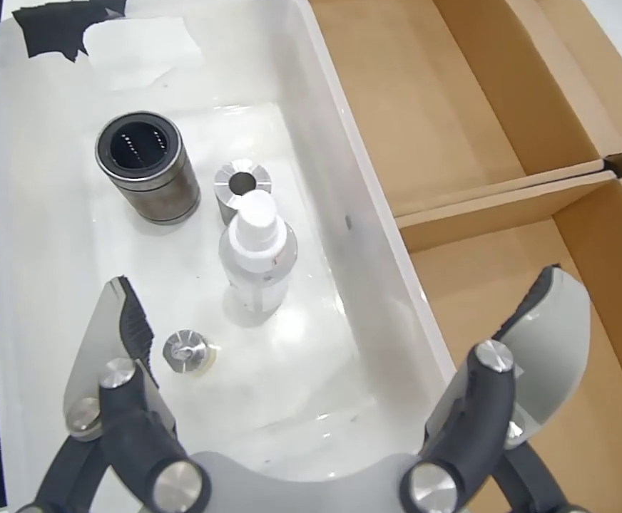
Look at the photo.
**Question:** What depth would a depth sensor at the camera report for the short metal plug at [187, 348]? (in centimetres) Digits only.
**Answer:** 19.6

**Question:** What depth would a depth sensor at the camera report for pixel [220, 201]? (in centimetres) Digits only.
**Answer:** 22.6

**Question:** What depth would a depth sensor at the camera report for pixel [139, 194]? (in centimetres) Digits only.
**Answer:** 21.5

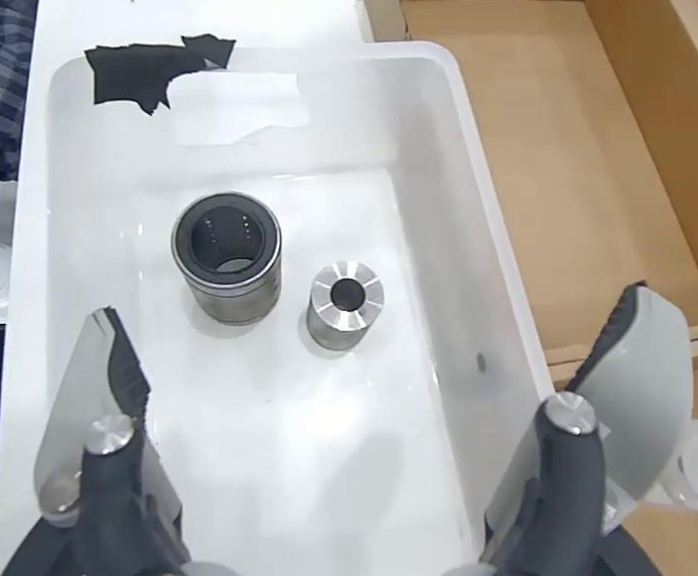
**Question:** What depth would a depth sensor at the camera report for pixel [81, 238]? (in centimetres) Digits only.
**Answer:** 23.1

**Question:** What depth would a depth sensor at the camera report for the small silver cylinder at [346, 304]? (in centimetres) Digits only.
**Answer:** 25.1

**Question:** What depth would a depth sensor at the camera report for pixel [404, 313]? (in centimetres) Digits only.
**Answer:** 29.7

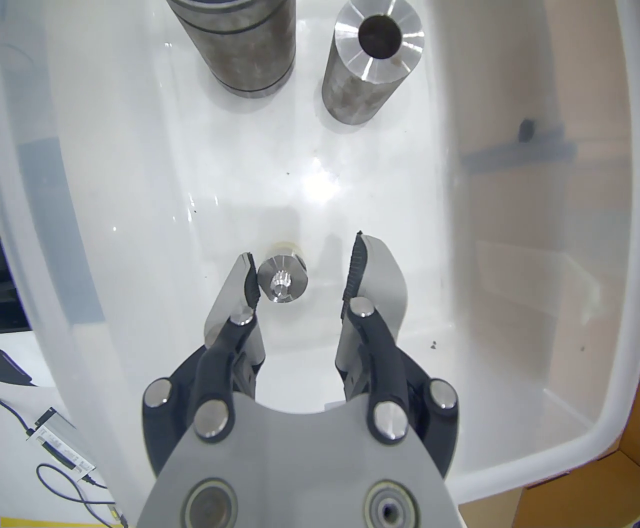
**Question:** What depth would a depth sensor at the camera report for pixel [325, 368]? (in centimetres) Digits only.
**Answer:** 17.7

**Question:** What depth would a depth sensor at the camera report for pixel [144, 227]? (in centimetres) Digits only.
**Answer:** 14.6

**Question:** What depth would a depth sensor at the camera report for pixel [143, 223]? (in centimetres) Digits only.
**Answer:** 14.6

